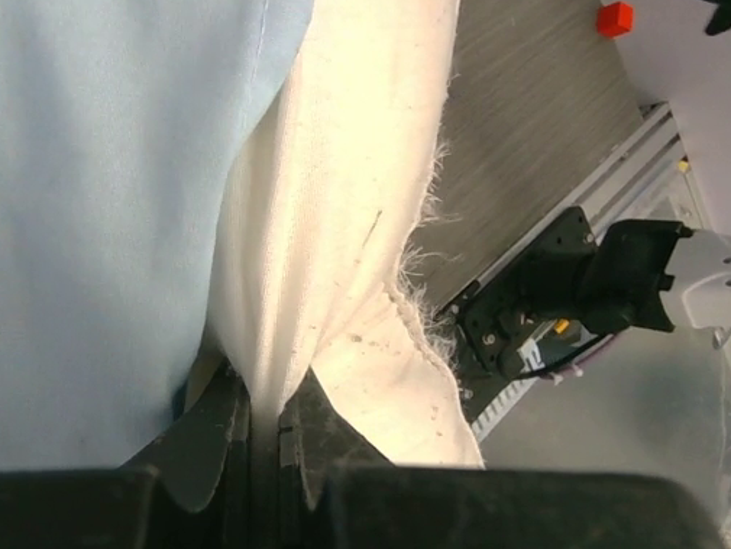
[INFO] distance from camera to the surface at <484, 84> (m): 0.608
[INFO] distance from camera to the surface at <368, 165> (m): 0.127
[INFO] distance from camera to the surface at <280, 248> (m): 0.111
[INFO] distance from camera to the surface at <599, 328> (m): 0.556
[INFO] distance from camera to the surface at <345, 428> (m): 0.093
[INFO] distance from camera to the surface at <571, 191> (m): 0.686
